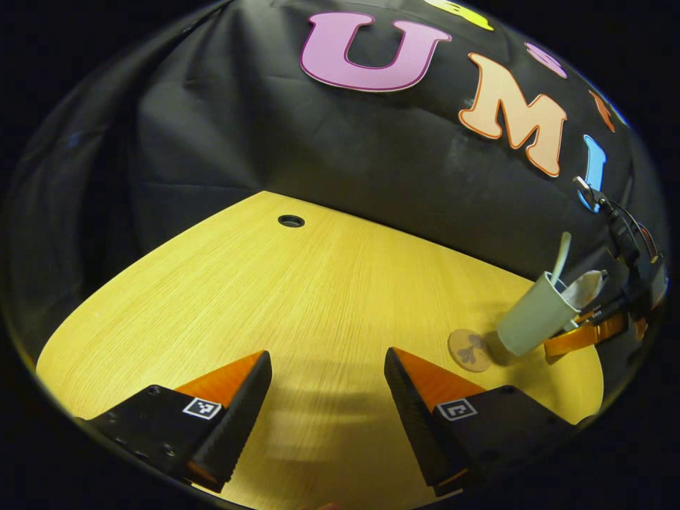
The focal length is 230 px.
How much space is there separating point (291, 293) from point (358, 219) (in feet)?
1.039

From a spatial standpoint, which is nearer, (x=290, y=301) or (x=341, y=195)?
(x=290, y=301)

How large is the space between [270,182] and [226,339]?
43.9 cm

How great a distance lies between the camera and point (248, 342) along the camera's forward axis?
19.5 centimetres

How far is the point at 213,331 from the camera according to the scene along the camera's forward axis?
0.633 feet

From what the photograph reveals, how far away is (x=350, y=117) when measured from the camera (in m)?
0.392

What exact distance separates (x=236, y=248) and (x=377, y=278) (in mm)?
220

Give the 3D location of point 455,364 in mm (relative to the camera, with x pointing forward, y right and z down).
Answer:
(219, 141, 148)

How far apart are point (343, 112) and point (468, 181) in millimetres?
325

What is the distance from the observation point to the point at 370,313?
26.9cm

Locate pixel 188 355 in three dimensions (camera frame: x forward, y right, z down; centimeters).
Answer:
(15.8, -14.2, 10.7)

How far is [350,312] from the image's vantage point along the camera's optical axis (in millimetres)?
264

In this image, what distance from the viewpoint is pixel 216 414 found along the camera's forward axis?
0.188 ft

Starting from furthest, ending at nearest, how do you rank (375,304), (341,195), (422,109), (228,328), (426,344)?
(341,195)
(422,109)
(375,304)
(426,344)
(228,328)

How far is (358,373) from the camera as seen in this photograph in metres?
0.191

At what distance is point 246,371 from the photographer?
0.104 metres

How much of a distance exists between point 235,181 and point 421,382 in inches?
22.23

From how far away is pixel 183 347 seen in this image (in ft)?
0.538

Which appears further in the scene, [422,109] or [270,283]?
[422,109]

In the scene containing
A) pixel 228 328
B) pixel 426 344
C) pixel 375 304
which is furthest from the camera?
pixel 375 304

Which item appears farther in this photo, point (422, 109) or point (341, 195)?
point (341, 195)

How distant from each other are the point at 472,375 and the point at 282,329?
238mm

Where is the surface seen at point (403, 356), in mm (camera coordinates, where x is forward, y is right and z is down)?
(128, 41, 74)
